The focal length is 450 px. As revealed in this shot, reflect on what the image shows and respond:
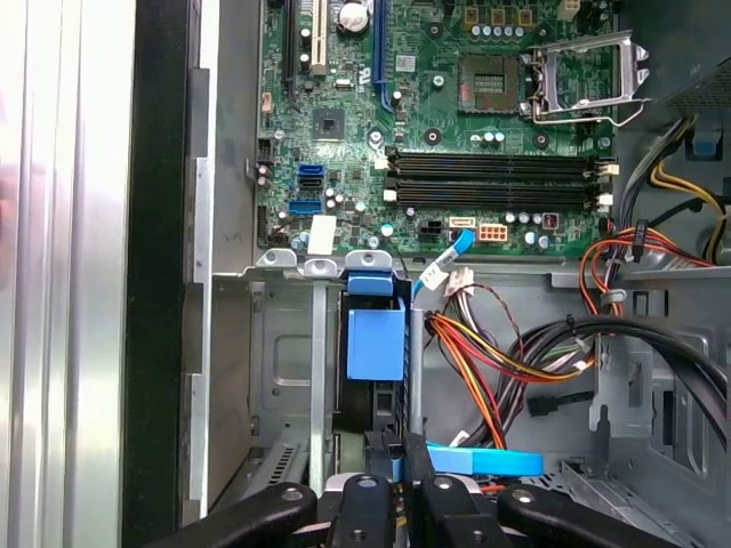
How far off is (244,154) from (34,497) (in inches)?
11.53

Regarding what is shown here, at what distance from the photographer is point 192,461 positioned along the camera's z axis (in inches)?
6.21

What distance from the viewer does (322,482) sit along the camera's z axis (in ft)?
0.562

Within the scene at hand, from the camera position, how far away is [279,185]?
30.9 centimetres

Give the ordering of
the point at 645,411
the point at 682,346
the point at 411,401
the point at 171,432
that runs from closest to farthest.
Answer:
1. the point at 171,432
2. the point at 411,401
3. the point at 682,346
4. the point at 645,411

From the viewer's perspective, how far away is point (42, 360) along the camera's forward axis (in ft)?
1.076

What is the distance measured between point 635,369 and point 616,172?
0.126 metres

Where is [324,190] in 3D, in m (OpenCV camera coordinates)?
(-0.028, -0.062, 0.310)

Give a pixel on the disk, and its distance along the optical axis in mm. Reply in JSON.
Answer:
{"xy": [374, 341], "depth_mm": 168}

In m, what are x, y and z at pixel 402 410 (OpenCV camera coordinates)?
(0.014, 0.051, 0.176)

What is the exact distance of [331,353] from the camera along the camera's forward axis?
6.93 inches

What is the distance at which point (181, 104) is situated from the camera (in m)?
0.154

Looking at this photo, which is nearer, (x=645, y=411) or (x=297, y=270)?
(x=297, y=270)

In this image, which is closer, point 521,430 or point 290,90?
point 290,90

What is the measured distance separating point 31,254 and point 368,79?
276mm

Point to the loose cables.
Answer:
(515, 354)

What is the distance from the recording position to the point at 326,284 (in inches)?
6.77

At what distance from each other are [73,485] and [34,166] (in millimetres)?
237

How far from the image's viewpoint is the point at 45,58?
1.079 feet
